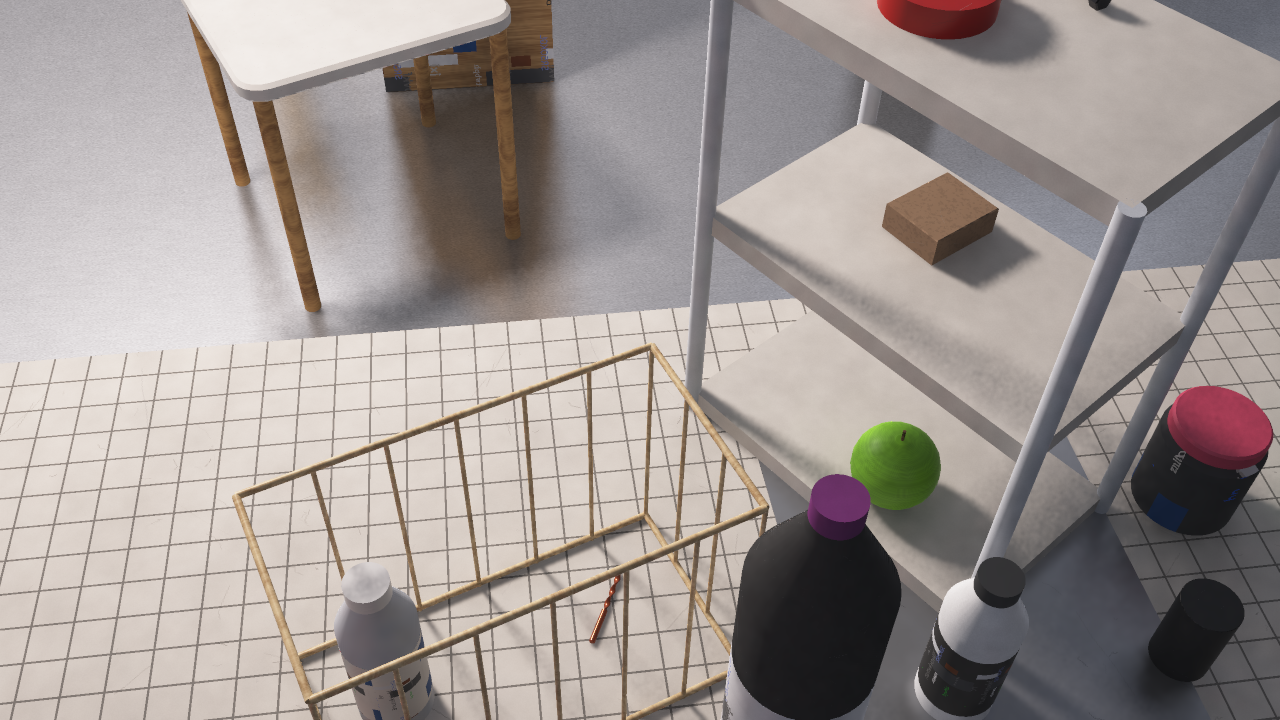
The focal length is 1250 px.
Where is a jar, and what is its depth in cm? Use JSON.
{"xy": [1202, 460], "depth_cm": 93.3}
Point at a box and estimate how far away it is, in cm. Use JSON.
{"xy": [939, 218], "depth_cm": 88.4}
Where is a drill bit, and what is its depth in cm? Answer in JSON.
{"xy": [604, 611], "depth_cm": 93.3}
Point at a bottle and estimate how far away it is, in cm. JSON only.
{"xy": [380, 639], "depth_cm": 78.7}
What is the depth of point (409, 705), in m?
0.849
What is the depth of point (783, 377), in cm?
107.7
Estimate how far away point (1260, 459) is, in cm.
93.4
